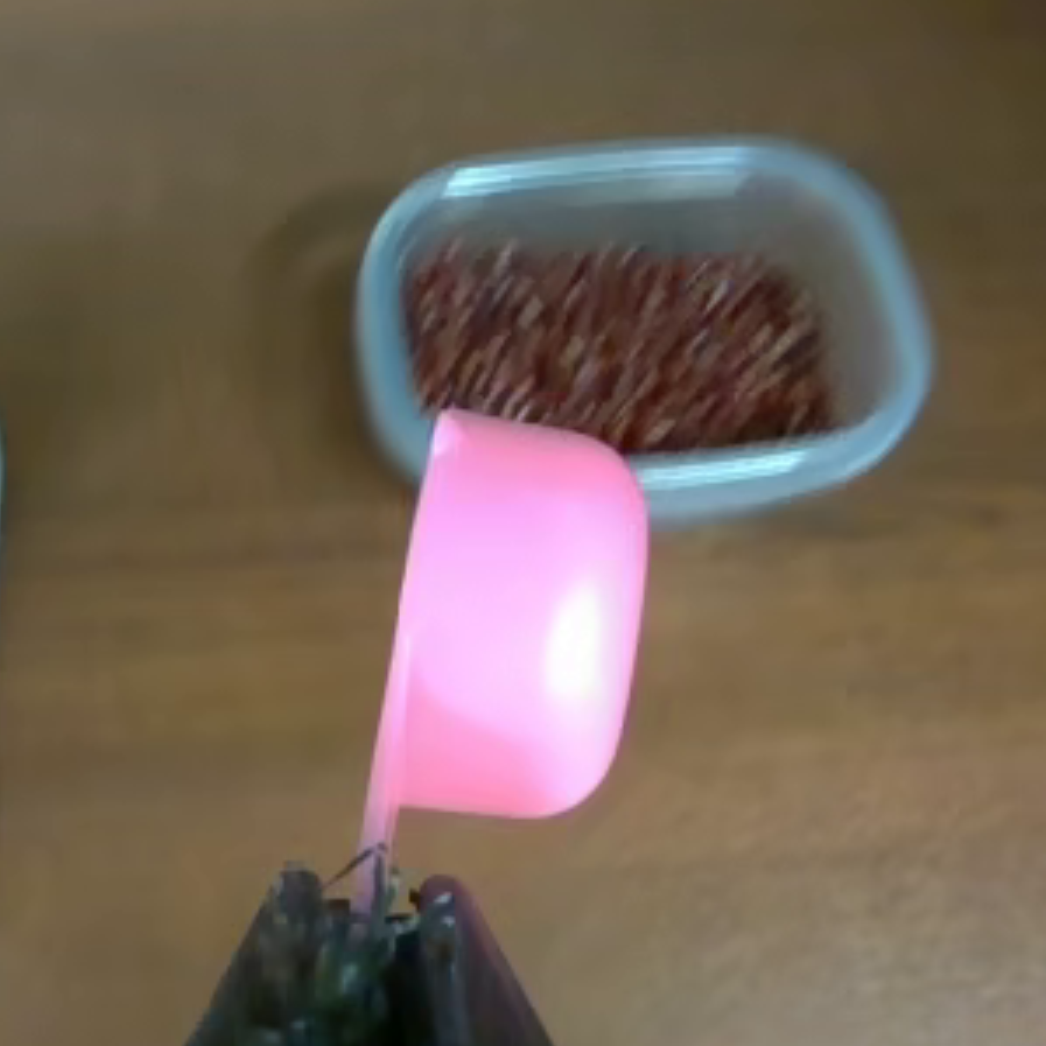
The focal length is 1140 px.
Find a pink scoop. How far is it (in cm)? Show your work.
Position in the image: (526, 550)
Edge pixels: (487, 811), (550, 432)
Apparent size = sqrt((550 - 487)**2 + (811 - 432)**2) = 384 px
True size ~ 3.9 cm
Depth = focal length * true size / apparent size = 1140 * 3.9 / 384 = 11.6 cm
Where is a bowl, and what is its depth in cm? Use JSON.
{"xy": [666, 197], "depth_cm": 37.0}
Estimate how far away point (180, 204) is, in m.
0.447
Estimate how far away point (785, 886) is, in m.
0.340
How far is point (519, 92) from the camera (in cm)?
47.3
